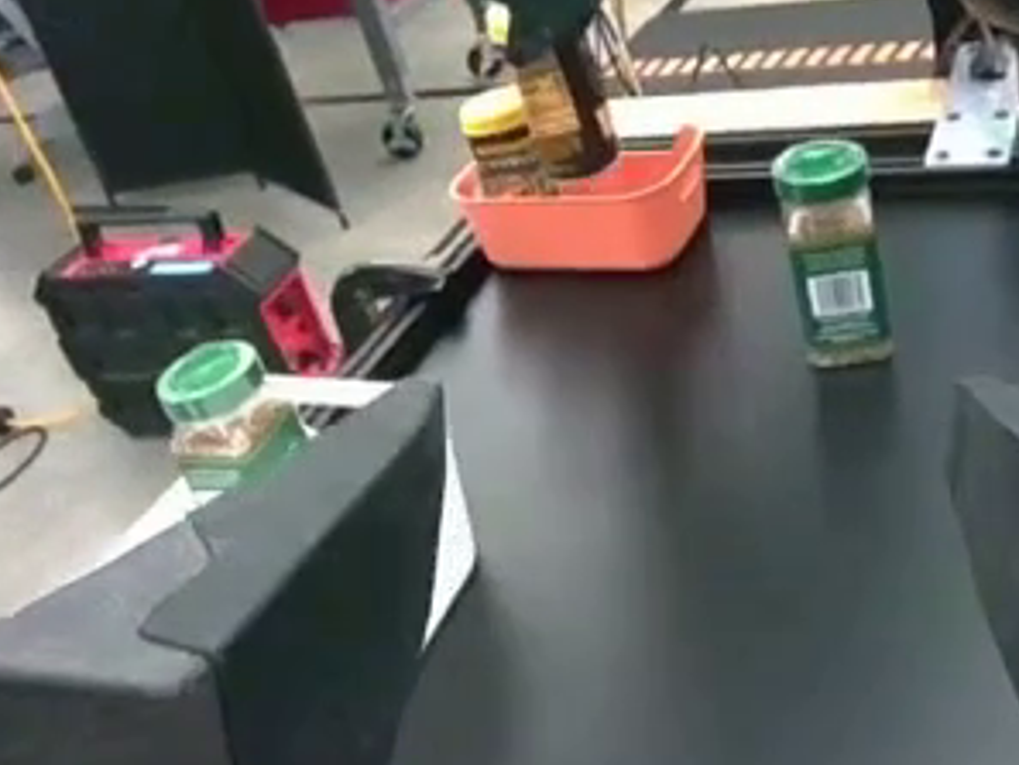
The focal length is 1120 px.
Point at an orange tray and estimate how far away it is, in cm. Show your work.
Position in the image: (615, 221)
Endpoints: (475, 233), (701, 193)
Apparent span = sqrt((701 - 475)**2 + (233 - 193)**2) = 230 px
Real span ~ 14.5 cm
Distance from the camera = focal length * real span / apparent span = 1120 * 14.5 / 230 = 70.6 cm
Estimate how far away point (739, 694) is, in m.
0.410
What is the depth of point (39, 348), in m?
2.713
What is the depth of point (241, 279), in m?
1.912
